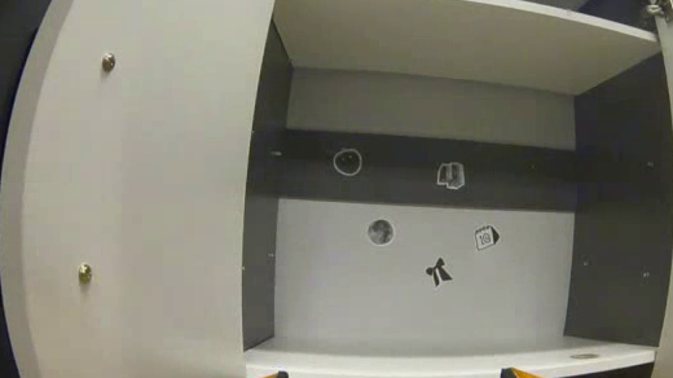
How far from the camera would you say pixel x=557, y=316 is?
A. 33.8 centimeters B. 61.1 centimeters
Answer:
B
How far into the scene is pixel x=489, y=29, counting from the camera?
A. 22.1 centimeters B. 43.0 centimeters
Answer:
B
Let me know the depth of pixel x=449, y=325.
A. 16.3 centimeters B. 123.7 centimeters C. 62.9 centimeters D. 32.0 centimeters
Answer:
C
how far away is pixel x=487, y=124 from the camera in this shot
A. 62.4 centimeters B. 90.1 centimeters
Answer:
A
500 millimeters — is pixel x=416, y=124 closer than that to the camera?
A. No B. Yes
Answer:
A
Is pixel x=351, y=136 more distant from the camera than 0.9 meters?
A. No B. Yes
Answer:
A
